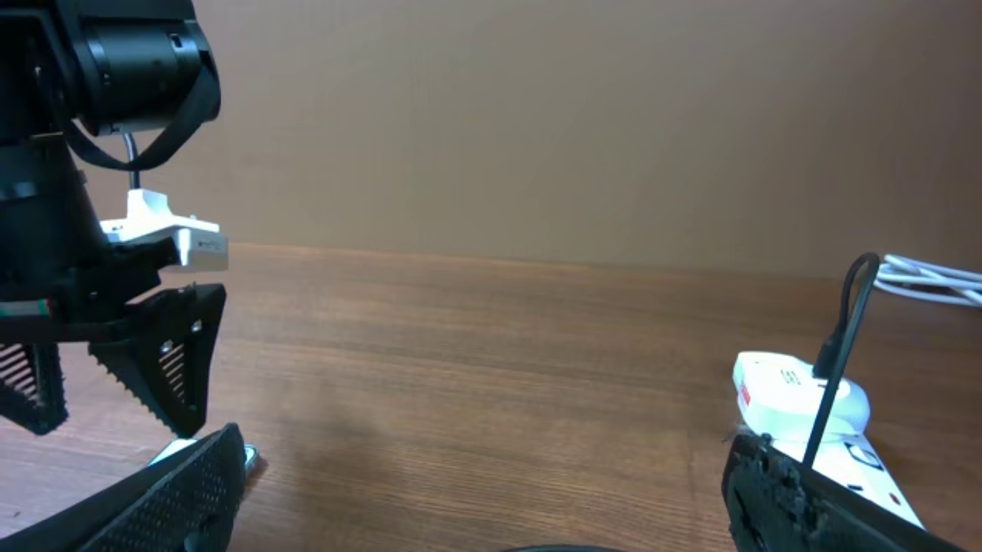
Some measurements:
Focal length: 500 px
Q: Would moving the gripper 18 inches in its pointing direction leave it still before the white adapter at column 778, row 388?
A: No
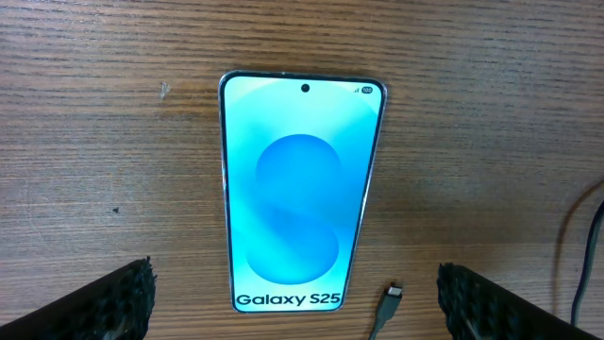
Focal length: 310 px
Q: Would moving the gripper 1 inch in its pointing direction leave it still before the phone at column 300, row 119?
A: Yes
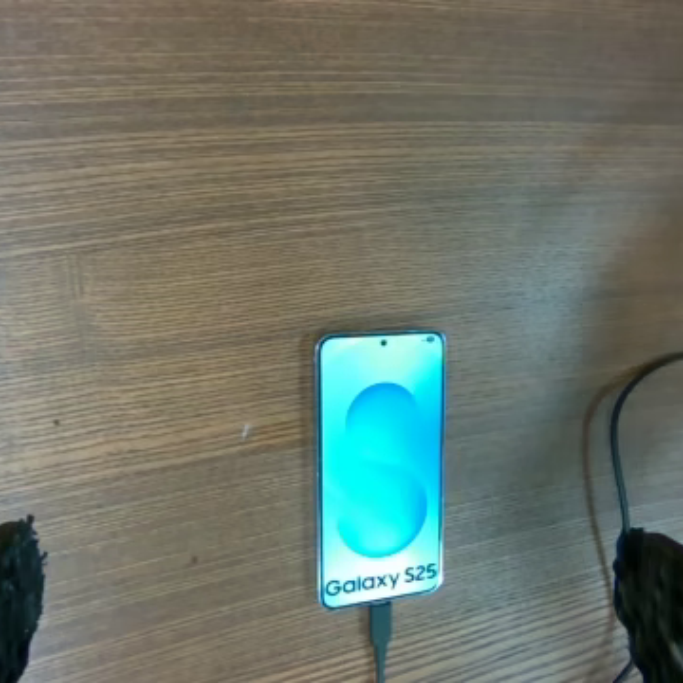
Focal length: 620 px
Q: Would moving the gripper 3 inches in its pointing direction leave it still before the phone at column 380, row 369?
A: Yes
